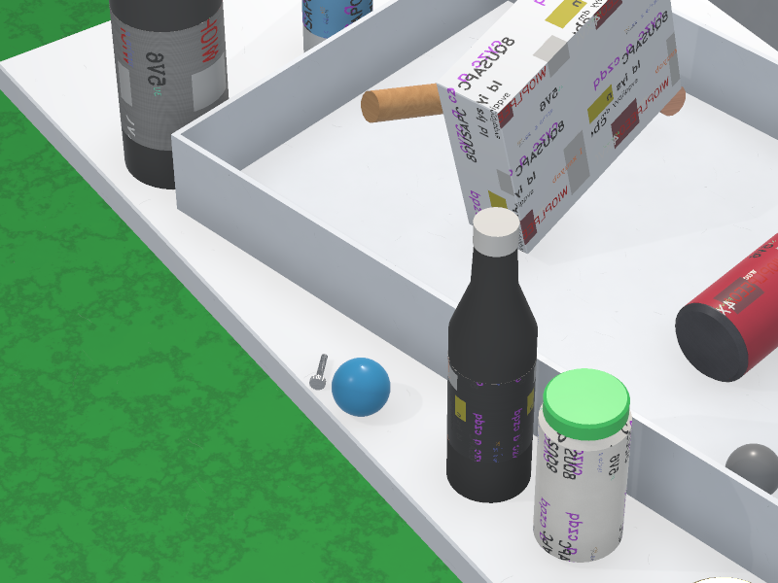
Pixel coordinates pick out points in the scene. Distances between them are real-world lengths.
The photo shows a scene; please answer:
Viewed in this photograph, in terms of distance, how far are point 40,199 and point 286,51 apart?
134.3cm

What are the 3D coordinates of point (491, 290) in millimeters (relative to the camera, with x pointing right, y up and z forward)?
(67, 1, 1591)

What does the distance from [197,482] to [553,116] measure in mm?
1272

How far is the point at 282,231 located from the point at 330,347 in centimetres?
10.0

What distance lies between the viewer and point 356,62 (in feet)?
6.657

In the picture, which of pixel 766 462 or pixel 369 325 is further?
pixel 369 325

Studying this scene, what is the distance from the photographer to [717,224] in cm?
192.4

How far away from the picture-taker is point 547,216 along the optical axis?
1.867 metres

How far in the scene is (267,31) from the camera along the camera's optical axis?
2.129 meters

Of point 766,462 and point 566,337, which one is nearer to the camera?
point 766,462

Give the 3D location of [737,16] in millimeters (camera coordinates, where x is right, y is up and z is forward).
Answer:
(468, 370, 3270)

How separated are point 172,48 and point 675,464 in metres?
0.521

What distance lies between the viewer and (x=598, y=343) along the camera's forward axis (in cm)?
182.1

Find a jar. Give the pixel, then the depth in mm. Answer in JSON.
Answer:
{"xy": [582, 465], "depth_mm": 1591}

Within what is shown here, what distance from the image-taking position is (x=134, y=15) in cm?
185.8

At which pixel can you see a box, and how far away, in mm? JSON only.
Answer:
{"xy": [554, 102], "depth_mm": 1802}

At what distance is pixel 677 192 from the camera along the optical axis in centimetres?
195.4

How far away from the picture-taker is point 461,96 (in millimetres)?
1765
